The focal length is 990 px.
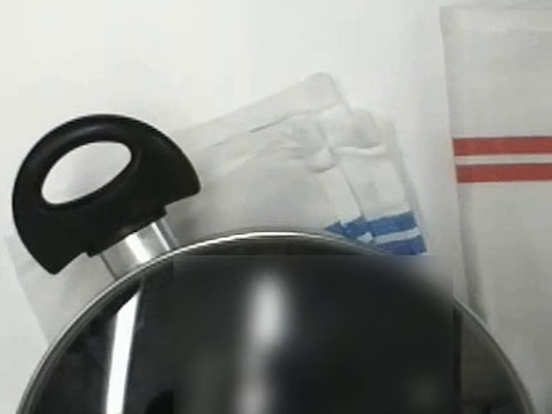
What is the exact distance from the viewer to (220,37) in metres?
0.54

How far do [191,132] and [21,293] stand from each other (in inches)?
5.30

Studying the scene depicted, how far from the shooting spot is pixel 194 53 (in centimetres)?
54.3

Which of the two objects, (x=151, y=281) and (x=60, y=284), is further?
(x=60, y=284)

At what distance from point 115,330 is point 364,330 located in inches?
4.67

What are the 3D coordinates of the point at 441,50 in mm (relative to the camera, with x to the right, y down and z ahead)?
(89, -83, 537)

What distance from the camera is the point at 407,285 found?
1.530 feet

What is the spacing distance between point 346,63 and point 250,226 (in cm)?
10.2

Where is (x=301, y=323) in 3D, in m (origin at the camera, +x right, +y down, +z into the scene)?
(0.013, 0.057, 0.480)

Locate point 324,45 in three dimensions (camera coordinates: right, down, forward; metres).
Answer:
(0.027, -0.086, 0.540)

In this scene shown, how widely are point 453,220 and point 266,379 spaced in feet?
0.46

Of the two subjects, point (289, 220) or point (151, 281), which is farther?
point (289, 220)

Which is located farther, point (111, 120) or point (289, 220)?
point (289, 220)

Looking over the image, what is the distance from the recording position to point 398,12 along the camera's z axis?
0.54 meters

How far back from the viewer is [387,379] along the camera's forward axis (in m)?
0.48

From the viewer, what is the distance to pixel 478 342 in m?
0.45

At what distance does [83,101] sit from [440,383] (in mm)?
242

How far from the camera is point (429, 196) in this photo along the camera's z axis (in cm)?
53.9

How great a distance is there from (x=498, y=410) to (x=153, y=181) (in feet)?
0.64

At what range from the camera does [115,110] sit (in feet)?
1.79

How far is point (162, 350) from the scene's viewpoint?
1.574 feet
